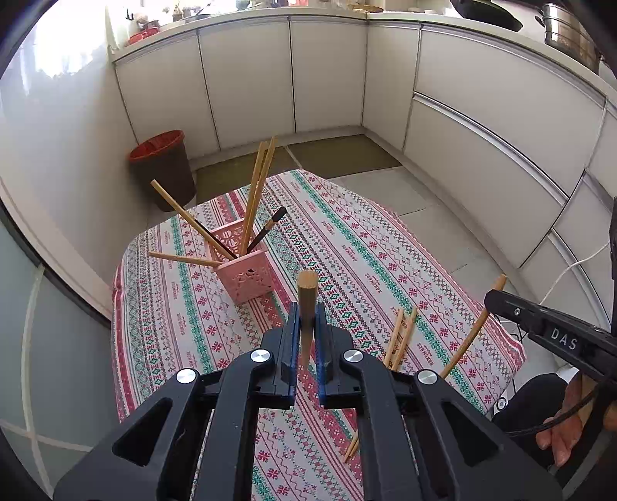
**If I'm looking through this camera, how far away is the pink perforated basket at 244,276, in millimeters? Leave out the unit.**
318

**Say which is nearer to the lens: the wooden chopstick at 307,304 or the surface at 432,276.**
wooden chopstick at 307,304

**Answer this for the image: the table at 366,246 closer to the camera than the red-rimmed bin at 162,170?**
Yes

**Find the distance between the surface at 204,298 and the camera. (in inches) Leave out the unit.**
14

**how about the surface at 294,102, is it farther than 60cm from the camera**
Yes

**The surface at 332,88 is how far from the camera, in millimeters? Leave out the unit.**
1012

